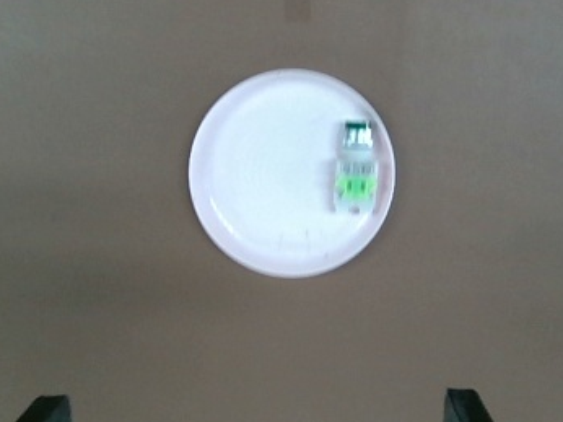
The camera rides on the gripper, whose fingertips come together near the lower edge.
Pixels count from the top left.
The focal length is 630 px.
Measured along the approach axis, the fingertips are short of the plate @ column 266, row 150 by 16 inches.
